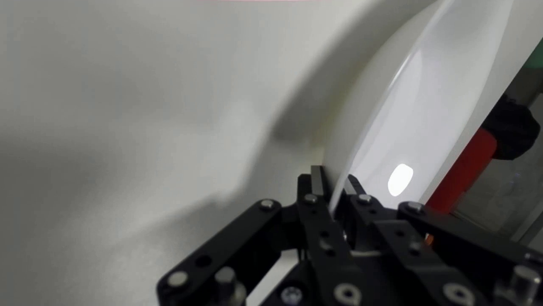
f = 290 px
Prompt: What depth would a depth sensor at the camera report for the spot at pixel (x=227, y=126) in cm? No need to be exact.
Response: 13

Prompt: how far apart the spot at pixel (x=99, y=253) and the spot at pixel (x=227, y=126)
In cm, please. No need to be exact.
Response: 7

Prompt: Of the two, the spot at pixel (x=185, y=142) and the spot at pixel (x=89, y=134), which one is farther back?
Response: spot at pixel (x=185, y=142)

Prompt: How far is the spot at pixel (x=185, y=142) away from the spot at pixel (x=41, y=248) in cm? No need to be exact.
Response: 6

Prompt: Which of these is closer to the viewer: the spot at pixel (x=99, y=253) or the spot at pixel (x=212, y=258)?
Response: spot at pixel (x=212, y=258)

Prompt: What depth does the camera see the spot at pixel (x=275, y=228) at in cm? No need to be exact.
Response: 12

